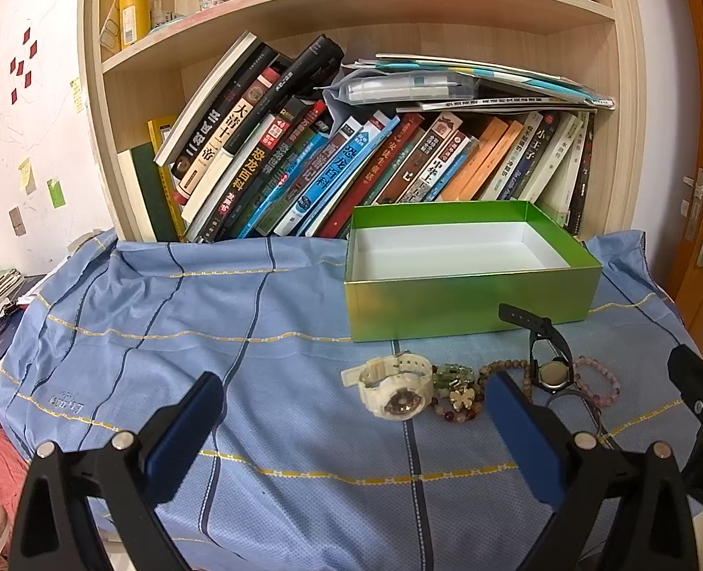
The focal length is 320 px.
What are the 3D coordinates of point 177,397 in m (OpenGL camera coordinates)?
(-0.173, -0.111, -0.271)

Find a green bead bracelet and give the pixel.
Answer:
(449,374)

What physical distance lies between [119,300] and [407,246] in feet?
1.530

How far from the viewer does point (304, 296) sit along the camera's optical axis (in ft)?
1.322

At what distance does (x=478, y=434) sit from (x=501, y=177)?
0.377 meters

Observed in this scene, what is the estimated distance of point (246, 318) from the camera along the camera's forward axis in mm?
381

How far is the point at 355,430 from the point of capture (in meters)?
0.238

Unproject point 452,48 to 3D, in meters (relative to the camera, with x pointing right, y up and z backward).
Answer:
(0.191, 0.448, -0.458)

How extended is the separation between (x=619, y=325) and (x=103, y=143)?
0.780 m

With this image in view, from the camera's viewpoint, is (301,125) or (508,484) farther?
(301,125)

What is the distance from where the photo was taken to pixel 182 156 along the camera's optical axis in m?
0.436

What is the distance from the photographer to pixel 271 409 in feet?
0.854

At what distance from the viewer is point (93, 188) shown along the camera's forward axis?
62.2cm

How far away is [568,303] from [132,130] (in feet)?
2.224

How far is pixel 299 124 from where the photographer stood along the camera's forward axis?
0.381 m

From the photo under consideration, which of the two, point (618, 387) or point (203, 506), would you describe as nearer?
point (203, 506)

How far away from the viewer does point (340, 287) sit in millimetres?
412

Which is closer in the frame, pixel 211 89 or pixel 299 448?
pixel 299 448
